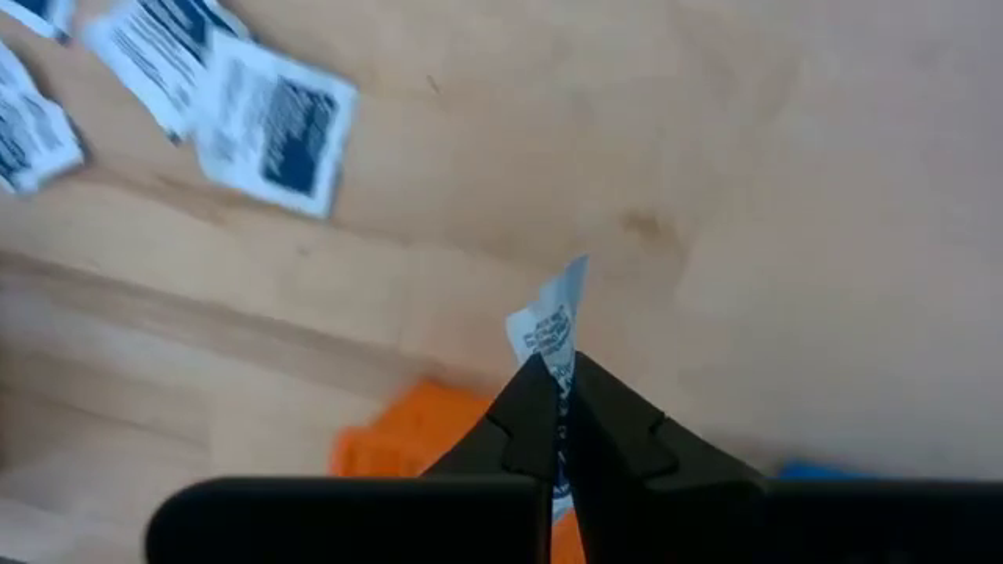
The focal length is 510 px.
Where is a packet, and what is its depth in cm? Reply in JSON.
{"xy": [276, 107], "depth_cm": 17.7}
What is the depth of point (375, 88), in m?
0.172
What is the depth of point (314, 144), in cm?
18.0
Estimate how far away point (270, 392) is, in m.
0.218
